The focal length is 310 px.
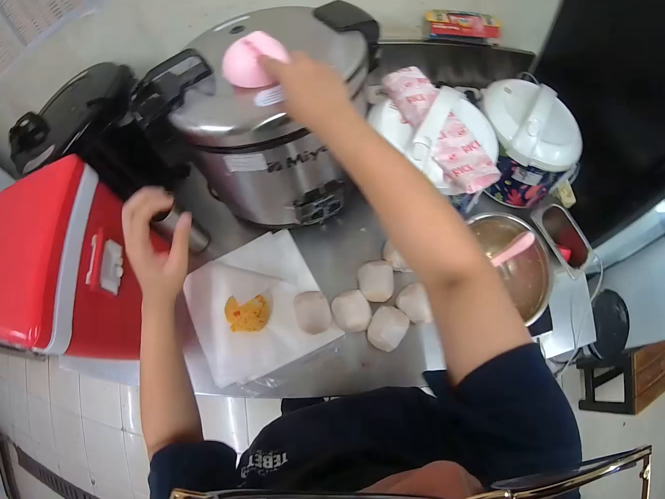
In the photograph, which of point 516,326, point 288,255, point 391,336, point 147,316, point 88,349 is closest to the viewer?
point 516,326

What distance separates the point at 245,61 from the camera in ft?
1.13

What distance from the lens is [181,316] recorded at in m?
0.64

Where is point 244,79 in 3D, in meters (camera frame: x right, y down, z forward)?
(-0.118, -0.228, 0.358)

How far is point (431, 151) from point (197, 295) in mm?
560

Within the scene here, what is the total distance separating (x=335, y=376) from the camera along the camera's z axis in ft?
1.88

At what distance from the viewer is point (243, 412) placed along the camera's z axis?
1.27m

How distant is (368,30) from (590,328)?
81.1 centimetres

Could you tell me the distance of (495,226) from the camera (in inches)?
23.01

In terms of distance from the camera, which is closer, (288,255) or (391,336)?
(391,336)

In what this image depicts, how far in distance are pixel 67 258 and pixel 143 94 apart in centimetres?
27.5

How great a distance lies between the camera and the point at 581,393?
106.6 cm

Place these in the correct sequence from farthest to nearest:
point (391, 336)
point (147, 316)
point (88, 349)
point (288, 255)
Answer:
point (288, 255) > point (391, 336) > point (88, 349) > point (147, 316)

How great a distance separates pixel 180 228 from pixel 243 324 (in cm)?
35.2

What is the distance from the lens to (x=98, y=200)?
1.342 feet

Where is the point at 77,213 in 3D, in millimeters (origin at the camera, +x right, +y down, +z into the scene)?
(-391, -53, 352)

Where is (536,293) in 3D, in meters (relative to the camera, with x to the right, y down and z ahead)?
(0.435, 0.096, 0.554)

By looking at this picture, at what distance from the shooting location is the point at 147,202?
259 mm

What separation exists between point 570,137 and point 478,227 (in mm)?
291

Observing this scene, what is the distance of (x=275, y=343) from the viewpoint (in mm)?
602

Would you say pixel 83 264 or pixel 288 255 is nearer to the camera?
pixel 83 264

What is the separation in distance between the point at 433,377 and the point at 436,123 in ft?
1.30
